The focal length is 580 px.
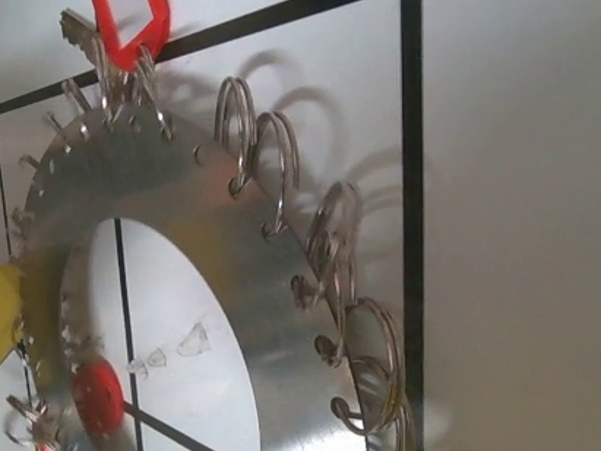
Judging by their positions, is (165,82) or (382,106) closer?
(382,106)

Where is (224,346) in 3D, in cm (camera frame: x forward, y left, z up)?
(13.2, 1.8, -2.8)

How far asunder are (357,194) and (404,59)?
23 millimetres

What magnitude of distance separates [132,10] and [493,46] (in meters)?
0.10

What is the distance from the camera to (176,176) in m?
0.13

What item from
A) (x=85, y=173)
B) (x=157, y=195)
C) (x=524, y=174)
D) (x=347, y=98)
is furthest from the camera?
(x=85, y=173)

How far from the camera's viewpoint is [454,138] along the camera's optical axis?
8.7 centimetres

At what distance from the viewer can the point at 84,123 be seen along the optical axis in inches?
6.37

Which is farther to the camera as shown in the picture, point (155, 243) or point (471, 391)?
point (155, 243)

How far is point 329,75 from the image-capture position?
103 mm

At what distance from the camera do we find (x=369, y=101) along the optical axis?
9.7 cm

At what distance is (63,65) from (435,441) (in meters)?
0.15

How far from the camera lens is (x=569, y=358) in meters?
0.08

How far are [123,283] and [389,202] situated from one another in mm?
97

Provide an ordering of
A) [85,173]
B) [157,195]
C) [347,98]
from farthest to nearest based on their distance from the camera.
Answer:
[85,173]
[157,195]
[347,98]

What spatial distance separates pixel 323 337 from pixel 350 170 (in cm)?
3.0

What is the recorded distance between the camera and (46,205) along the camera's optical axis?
186 millimetres

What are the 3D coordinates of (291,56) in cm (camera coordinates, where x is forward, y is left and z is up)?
(10.9, 0.2, 3.1)

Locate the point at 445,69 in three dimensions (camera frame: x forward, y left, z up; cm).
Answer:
(8.7, -2.1, 2.2)

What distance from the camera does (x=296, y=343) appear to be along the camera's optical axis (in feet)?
0.35

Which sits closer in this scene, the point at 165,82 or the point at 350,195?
the point at 350,195

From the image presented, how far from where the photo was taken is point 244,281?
116mm
